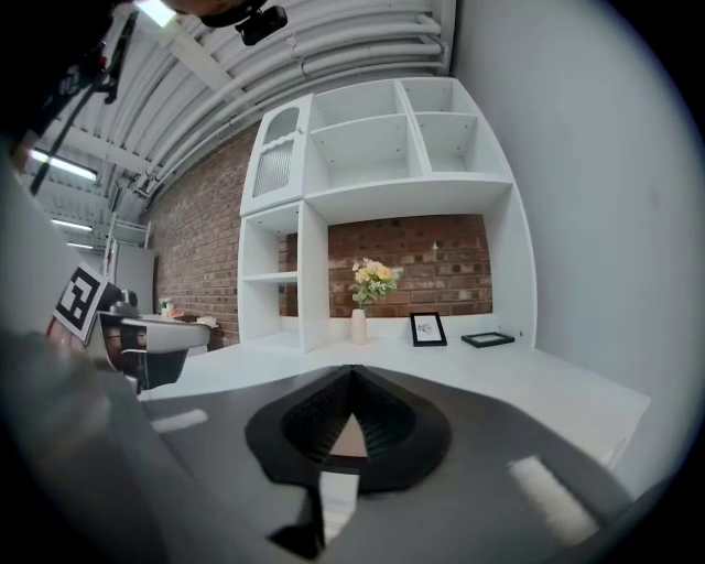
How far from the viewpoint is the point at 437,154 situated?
60.3 cm

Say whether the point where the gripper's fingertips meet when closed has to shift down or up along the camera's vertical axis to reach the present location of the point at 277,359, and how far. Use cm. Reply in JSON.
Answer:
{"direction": "down", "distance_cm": 16.8}

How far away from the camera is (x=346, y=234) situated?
2.555 feet

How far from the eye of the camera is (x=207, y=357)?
0.380m

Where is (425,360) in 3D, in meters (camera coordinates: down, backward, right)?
(0.206, -0.390, 0.191)

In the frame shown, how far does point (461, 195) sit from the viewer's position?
0.464 metres

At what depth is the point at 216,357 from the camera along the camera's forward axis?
0.390m

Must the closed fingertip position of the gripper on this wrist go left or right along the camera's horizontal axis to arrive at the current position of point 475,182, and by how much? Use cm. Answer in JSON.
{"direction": "right", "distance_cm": 37.1}

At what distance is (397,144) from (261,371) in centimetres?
93.3

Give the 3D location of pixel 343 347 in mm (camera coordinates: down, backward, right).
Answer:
(221, -537, -32)

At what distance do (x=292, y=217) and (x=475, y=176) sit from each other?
632 millimetres

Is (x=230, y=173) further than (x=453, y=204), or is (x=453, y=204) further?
(x=230, y=173)

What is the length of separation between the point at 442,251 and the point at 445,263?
0.183 feet

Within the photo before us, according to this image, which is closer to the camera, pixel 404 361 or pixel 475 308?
pixel 404 361

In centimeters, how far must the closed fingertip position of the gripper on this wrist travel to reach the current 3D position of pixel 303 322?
40.3

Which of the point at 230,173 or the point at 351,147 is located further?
the point at 230,173

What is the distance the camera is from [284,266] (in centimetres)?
84.9

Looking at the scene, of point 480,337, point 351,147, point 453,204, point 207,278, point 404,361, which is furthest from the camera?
point 207,278

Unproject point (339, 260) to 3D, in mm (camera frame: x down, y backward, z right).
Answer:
(-102, -781, -60)

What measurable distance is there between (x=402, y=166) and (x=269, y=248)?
709mm

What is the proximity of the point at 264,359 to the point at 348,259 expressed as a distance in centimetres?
53.5

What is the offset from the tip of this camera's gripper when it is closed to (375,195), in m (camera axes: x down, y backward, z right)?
(-0.334, -0.393, 0.080)

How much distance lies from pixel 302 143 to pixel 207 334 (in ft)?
2.208

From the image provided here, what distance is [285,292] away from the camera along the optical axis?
83.8cm

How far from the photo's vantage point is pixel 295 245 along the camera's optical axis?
83.9cm

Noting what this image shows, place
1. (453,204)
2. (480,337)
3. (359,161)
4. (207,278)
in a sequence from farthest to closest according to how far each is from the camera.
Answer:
(207,278) → (359,161) → (453,204) → (480,337)

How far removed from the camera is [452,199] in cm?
49.7
